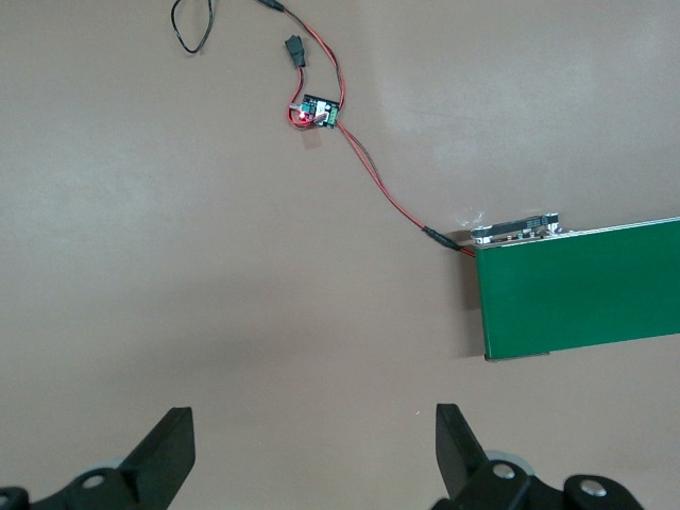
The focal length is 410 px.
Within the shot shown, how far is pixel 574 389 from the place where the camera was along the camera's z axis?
2.028ft

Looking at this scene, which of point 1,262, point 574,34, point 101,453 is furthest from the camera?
point 101,453

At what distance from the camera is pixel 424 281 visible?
1.959 feet

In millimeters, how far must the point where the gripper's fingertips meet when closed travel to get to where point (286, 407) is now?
503

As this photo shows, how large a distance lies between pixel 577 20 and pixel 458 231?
12.33 inches

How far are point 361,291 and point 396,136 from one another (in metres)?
0.224

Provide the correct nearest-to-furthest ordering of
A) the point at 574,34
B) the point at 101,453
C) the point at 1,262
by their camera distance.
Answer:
the point at 574,34 → the point at 1,262 → the point at 101,453

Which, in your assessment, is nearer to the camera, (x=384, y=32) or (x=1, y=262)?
(x=384, y=32)

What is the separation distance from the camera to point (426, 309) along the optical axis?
604mm

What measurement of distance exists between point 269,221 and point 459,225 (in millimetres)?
270

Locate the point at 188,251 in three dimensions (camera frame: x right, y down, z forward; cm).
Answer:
(-22.5, -1.2, 59.7)

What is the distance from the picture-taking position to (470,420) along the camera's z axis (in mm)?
630

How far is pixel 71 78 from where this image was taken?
0.560 metres

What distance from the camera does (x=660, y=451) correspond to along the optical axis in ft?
2.068

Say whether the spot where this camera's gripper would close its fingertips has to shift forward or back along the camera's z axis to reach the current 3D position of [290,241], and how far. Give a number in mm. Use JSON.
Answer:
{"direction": "forward", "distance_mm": 428}

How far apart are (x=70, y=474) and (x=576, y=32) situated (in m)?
0.996

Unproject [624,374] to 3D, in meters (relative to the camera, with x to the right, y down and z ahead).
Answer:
(0.422, 0.172, 0.612)

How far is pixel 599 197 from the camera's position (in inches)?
22.49

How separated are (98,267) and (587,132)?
0.721 meters

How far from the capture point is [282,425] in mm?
638

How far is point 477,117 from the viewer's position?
22.01 inches

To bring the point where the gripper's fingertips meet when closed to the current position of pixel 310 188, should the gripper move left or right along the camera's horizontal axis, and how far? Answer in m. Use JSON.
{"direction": "left", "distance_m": 0.035}

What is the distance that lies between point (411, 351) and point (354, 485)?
241 millimetres

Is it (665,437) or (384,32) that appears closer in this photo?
(384,32)

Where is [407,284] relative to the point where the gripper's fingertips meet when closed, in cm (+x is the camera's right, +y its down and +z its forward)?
(10.3, -2.7, 43.4)

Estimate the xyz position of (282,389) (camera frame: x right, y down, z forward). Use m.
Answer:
(-0.094, 0.198, 0.628)

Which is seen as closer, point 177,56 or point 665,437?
point 177,56
